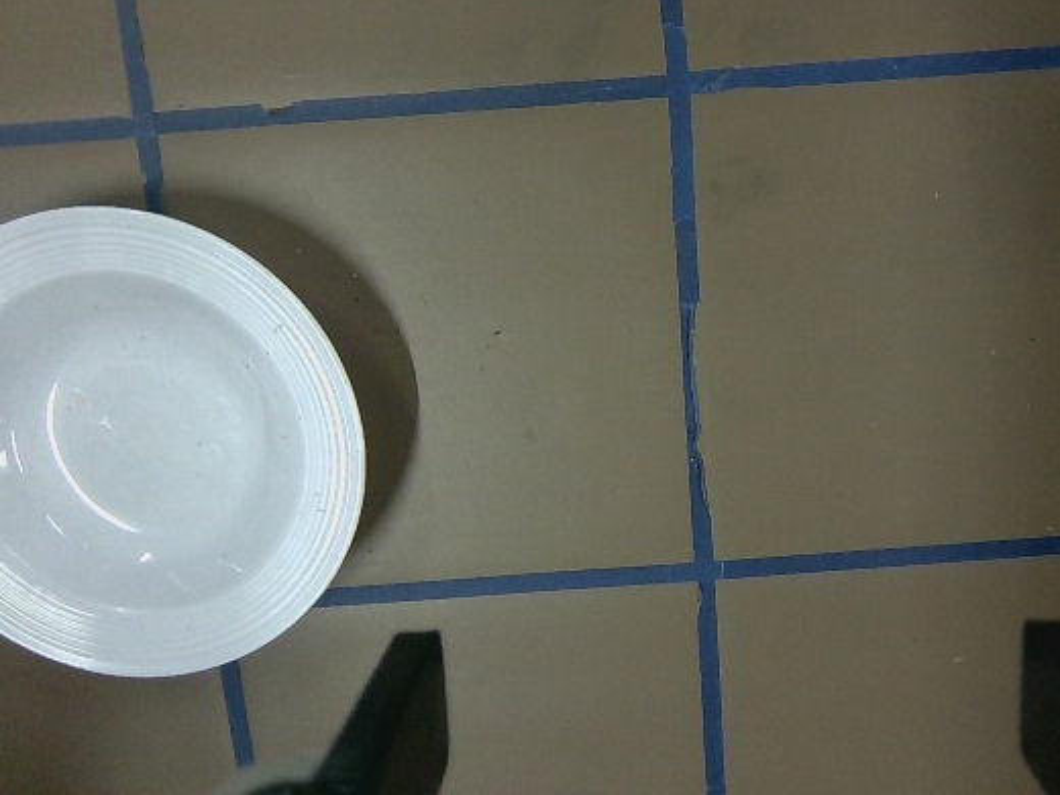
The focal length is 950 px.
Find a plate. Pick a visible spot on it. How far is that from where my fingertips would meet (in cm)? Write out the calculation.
Where the fingertips would meet: pixel (726, 647), depth: about 16.0 cm
Plate: pixel (143, 439), depth: about 45.4 cm
Forward = object depth - fingertip depth = 45.4 - 16.0 = 29.4 cm
Right of the fingertips: about -25.8 cm
Down from the fingertips: about 0.6 cm
Straight-line distance = sqrt(forward^2 + right^2 + down^2) = sqrt(29.4^2 + (-25.8)^2 + 0.6^2) = 39.1 cm
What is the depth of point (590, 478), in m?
0.468
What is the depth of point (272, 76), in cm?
43.2
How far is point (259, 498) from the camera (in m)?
0.450
